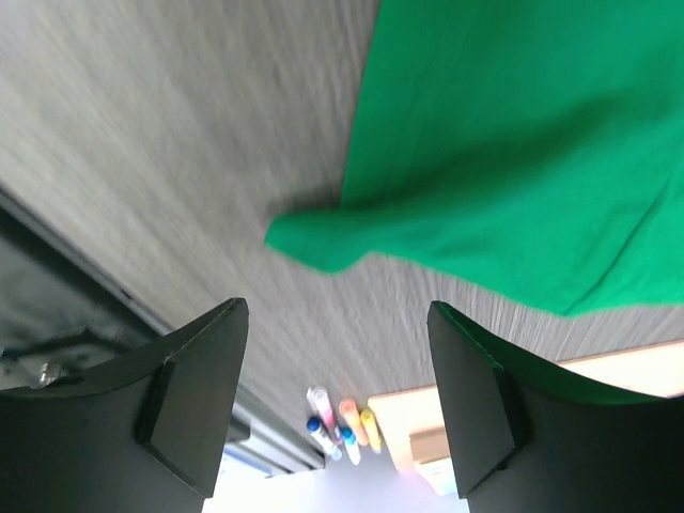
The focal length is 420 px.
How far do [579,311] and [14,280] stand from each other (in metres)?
0.264

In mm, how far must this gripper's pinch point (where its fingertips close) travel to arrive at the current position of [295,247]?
31

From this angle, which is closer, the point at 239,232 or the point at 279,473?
the point at 239,232

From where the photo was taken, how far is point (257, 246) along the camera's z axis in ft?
0.554

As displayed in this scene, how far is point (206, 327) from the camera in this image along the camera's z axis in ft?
0.357

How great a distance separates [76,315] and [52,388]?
0.152m

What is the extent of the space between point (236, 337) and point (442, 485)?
414 mm

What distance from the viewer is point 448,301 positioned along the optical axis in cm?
22.1

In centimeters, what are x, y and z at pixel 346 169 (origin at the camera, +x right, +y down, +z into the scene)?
(0.1, -2.9, 14.1)

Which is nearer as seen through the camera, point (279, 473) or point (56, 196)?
point (56, 196)

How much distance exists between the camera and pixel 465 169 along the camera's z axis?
0.465ft

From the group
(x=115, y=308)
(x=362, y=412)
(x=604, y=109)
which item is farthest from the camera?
(x=362, y=412)

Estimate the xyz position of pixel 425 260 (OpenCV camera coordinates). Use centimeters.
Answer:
(3.5, 0.2, 18.1)

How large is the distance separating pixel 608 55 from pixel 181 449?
148mm

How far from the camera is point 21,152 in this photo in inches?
4.82

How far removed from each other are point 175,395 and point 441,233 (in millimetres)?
115

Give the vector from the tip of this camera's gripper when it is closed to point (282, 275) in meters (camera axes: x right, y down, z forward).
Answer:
(-0.024, -0.010, 0.037)

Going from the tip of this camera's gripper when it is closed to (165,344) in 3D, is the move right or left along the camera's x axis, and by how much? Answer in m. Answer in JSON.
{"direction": "left", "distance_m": 0.039}

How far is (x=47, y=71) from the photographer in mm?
104

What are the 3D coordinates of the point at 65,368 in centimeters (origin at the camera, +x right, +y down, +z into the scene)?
(-14.6, 5.9, 21.7)

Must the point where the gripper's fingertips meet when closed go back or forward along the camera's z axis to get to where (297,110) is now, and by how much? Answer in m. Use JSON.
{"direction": "back", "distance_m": 0.028}

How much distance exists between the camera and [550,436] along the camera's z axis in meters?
0.062

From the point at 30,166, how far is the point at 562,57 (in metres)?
0.158

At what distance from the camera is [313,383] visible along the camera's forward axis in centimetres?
29.4

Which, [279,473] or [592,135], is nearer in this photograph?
[592,135]

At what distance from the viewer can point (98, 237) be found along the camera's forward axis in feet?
0.508

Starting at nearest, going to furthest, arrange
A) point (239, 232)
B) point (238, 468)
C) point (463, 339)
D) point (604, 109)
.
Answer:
point (463, 339), point (604, 109), point (239, 232), point (238, 468)
